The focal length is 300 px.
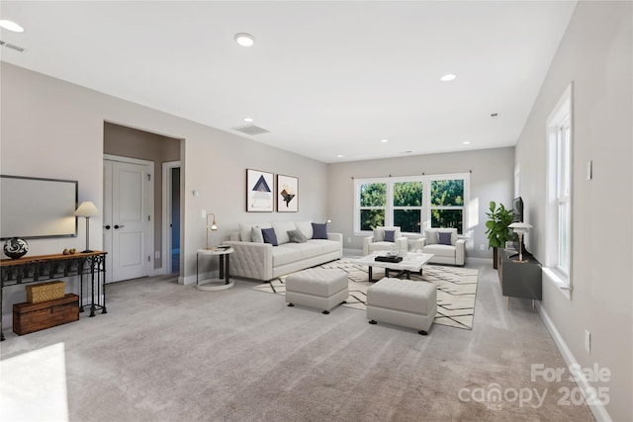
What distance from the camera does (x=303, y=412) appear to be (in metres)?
1.78

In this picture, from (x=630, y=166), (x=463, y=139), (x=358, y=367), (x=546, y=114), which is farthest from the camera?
(x=463, y=139)

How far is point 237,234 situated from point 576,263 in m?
4.90

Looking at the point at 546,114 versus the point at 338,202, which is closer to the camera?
the point at 546,114

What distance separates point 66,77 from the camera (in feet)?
11.2

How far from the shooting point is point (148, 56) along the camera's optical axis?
2959 millimetres

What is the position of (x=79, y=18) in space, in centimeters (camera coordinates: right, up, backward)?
(-187, 152, -238)

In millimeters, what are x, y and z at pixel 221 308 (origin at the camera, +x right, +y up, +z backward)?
(-1167, -1197, -3686)

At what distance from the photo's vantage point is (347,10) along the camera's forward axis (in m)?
2.25

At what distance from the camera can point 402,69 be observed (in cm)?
318

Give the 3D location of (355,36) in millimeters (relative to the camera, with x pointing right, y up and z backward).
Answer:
(335, 1502, -2586)

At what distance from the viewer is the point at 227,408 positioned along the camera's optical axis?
5.96 ft

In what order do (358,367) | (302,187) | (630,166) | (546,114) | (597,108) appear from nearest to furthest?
(630,166)
(597,108)
(358,367)
(546,114)
(302,187)

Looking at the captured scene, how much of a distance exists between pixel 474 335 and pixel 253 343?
2.09m

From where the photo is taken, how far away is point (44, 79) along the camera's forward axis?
3340 millimetres

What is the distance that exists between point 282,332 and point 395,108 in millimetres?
3368

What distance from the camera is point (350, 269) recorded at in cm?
609

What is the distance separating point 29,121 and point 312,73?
307 cm

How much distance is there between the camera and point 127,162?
17.1 ft

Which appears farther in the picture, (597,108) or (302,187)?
(302,187)

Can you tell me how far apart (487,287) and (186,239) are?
4870 mm

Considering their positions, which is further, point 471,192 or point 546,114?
point 471,192

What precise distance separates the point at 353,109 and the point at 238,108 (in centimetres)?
168
